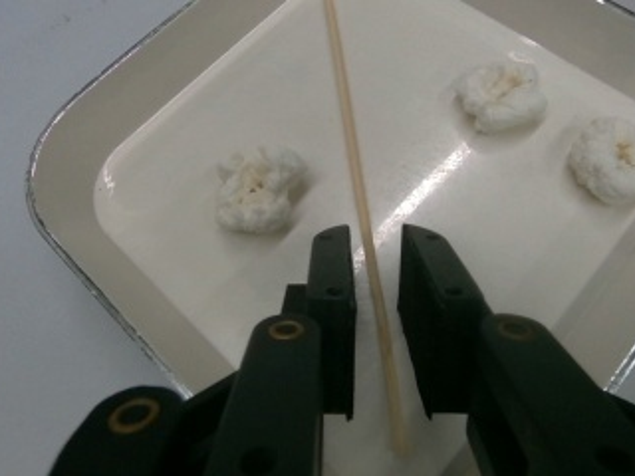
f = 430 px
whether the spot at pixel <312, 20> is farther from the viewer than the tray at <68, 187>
Yes

